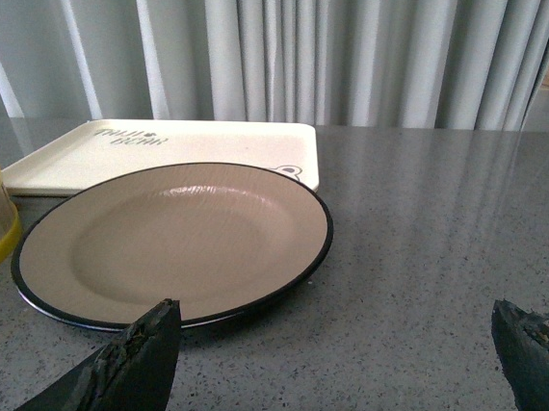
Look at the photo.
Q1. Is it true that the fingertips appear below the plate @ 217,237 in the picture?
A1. yes

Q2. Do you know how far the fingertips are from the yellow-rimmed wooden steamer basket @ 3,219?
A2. 34.9 centimeters

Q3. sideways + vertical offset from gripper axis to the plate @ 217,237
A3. 7.4 centimeters left, 9.9 centimeters down

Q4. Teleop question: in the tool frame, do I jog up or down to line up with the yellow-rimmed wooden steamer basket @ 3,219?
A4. down

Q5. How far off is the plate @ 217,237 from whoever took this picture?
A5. 31.9 centimeters

